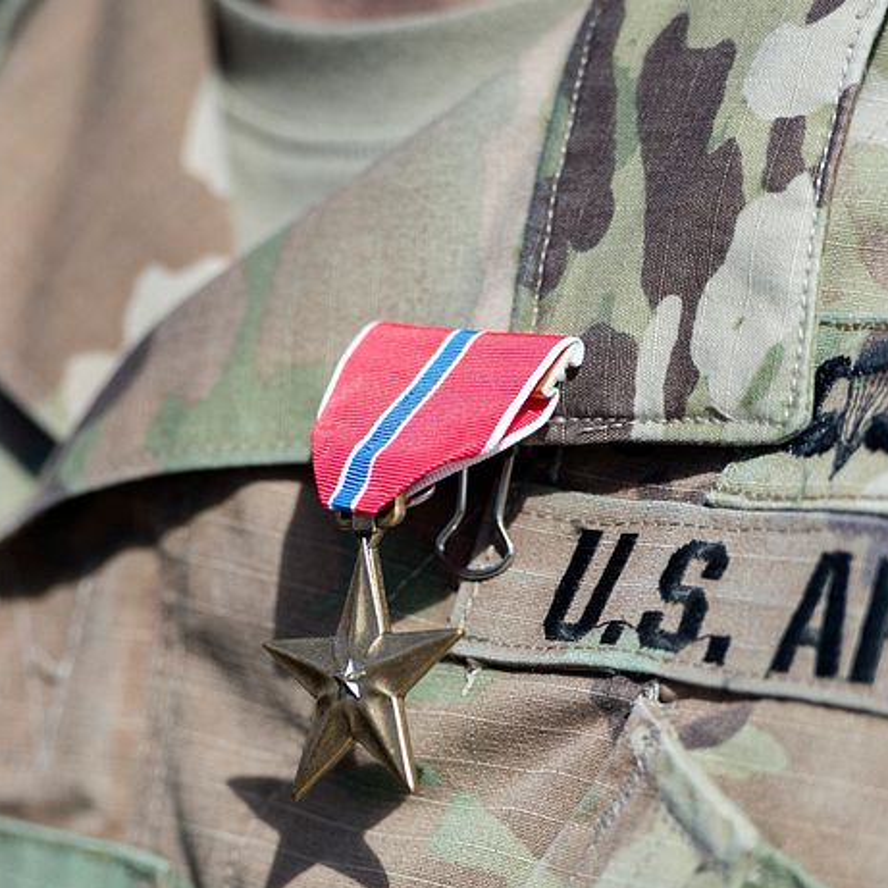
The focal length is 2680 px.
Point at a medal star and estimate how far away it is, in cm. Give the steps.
Pixel: (361, 679)
Opposite edges: (299, 798), (374, 542)
Span in the image = sqrt((374 - 299)^2 + (798 - 542)^2) = 267 px
True span: about 3.9 cm
Distance = focal length * true span / span in the image = 2680 * 3.9 / 267 = 39.1 cm
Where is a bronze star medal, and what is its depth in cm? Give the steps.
Pixel: (372, 488)
Opposite edges: (307, 792), (461, 330)
Span in the image = sqrt((461 - 307)^2 + (792 - 330)^2) = 487 px
True span: about 7.2 cm
Distance = focal length * true span / span in the image = 2680 * 7.2 / 487 = 39.6 cm
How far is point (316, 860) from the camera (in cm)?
41.0
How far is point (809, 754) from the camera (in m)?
0.375
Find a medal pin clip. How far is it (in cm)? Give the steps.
Pixel: (486, 526)
Opposite edges: (467, 582), (511, 447)
Span in the image = sqrt((511 - 467)^2 + (582 - 447)^2) = 142 px
True span: about 2.1 cm
Distance = focal length * true span / span in the image = 2680 * 2.1 / 142 = 39.6 cm
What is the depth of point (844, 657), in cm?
37.3
